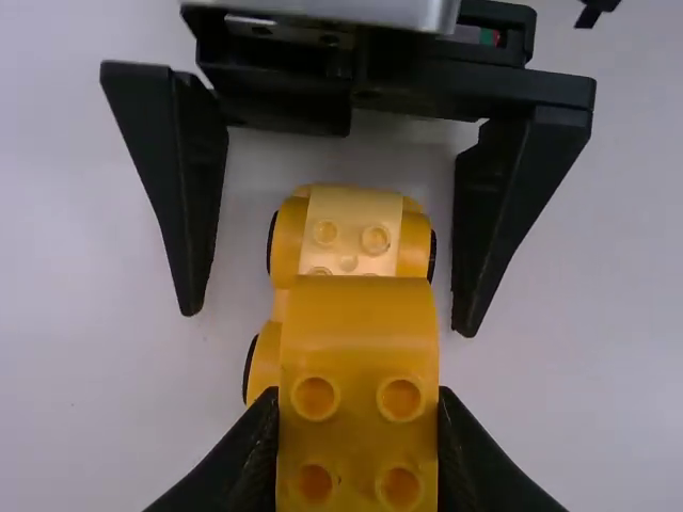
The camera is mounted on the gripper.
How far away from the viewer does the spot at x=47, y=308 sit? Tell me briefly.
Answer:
It's 17.1 cm away.
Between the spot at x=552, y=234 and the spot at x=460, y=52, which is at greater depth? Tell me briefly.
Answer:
Looks like the spot at x=552, y=234.
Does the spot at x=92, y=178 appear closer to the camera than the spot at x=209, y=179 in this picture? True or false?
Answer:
false
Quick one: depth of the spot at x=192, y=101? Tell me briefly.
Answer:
About 12.7 cm from the camera.
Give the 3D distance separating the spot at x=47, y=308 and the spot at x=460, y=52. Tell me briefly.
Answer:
roughly 18.4 cm
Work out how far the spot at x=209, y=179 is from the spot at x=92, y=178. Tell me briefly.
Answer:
Around 7.2 cm.
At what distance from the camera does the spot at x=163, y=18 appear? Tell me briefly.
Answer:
Depth: 19.7 cm.
